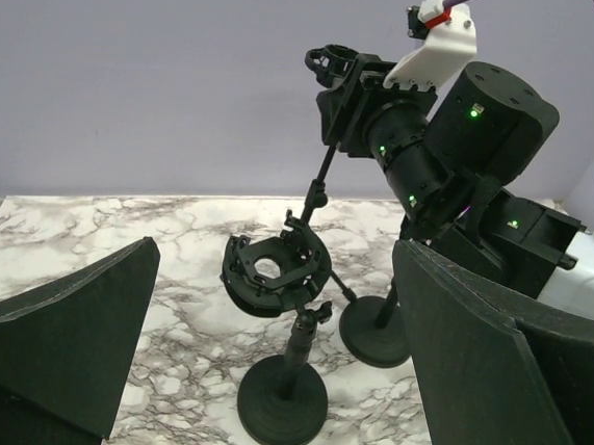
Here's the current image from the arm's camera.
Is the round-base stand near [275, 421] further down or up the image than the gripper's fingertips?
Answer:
In the image, the round-base stand near [275, 421] appears further down.
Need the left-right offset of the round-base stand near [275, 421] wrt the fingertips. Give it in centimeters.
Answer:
My estimate is 1.6 cm left.
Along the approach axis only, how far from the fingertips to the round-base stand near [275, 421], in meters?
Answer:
0.021 m along the approach axis.
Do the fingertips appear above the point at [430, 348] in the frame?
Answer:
Yes.
